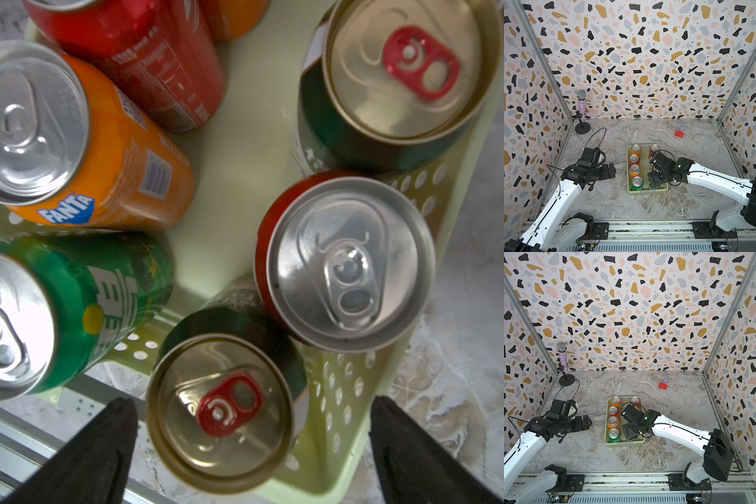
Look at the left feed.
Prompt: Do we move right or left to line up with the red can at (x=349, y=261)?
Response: right

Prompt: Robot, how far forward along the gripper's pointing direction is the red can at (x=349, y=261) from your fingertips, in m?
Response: 0.020 m

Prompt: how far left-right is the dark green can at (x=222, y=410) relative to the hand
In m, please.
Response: 0.012 m left

